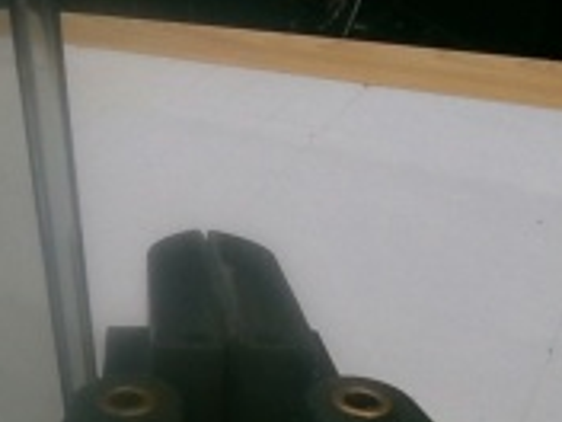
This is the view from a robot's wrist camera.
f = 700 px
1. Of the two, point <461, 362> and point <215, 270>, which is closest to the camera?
point <215, 270>
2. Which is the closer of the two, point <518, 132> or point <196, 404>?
point <196, 404>
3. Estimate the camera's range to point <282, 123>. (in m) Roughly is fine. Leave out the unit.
0.35
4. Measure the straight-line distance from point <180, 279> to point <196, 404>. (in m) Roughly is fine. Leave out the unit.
0.02
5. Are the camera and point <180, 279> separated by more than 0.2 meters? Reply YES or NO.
NO.
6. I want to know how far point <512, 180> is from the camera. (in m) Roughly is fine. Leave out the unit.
0.30
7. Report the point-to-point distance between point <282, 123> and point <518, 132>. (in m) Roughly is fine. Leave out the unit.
0.10
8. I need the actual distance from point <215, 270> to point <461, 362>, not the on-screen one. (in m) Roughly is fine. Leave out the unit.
0.14
